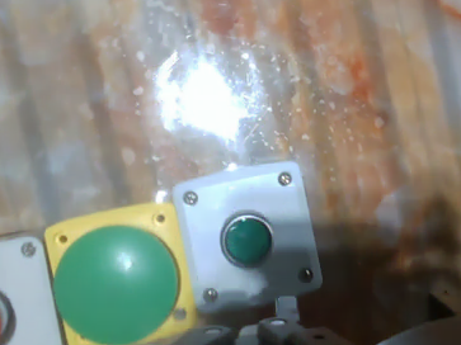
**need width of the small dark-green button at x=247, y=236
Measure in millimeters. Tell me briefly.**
To fit around the small dark-green button at x=247, y=236, the fingers should spread 25mm.

